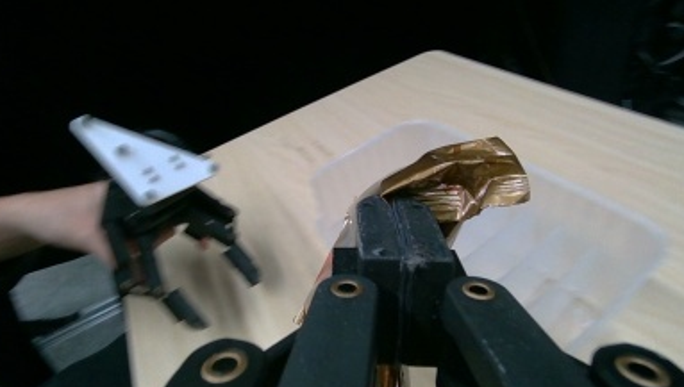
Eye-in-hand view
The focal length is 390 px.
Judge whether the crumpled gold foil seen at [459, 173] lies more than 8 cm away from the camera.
yes

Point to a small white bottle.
The camera can't see the small white bottle from here.

